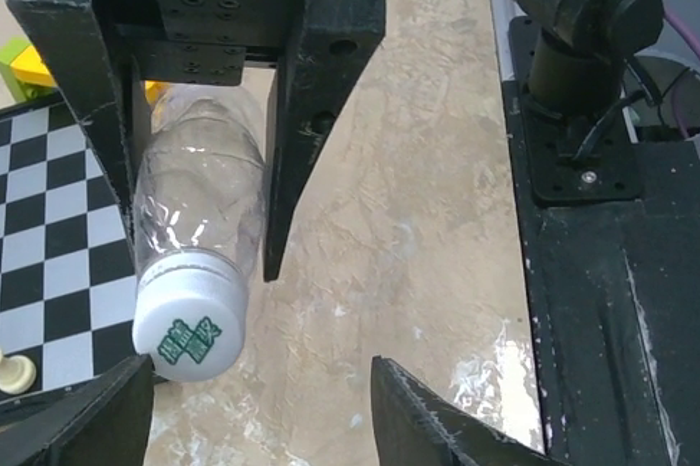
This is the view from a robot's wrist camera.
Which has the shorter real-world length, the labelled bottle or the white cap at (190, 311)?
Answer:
white cap
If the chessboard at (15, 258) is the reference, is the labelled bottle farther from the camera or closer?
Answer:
closer
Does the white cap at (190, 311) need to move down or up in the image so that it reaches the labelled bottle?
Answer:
up
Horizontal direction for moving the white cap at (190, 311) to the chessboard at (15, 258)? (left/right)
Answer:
left
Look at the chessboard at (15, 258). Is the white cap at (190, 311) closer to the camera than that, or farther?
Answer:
closer
